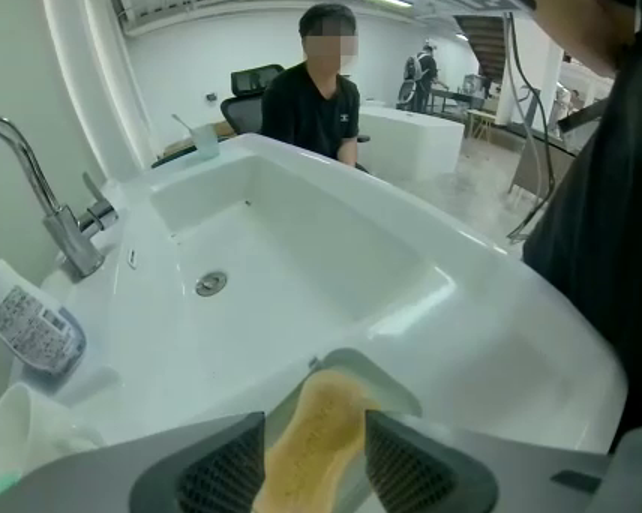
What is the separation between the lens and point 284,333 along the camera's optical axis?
31.9cm

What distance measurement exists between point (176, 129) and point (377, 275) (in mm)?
4631

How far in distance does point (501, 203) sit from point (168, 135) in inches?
189.23

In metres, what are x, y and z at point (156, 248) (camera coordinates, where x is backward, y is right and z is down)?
(-0.432, -0.352, -0.030)

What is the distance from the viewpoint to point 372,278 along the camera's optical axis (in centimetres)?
30.6

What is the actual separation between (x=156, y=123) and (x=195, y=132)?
3960mm

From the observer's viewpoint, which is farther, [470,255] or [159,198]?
[159,198]

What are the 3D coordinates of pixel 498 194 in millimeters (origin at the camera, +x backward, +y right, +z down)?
(-1990, 1787, -706)

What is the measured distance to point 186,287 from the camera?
420 millimetres

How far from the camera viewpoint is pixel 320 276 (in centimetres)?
38.4

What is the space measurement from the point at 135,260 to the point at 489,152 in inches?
168.37

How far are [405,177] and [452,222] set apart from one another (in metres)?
2.256

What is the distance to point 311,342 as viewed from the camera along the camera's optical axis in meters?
0.302

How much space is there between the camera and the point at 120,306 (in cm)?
22.6

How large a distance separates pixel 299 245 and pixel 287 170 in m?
0.170

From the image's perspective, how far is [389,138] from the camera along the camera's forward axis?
2.209 metres

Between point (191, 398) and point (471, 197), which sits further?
point (471, 197)

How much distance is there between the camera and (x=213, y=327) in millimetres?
338

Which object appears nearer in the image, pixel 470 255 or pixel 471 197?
pixel 470 255

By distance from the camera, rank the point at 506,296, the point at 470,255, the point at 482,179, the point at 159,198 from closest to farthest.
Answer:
the point at 506,296 → the point at 470,255 → the point at 159,198 → the point at 482,179

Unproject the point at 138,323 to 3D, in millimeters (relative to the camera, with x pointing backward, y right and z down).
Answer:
(-246, -246, 79)

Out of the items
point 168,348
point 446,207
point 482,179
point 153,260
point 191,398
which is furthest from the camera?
point 482,179

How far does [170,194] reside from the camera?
0.545 m
